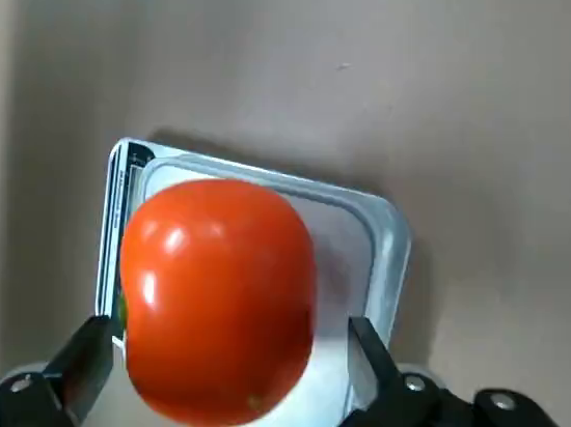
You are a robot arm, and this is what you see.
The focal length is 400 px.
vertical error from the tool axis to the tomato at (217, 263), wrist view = up: 0.031 metres
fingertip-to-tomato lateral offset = left: 0.003 metres
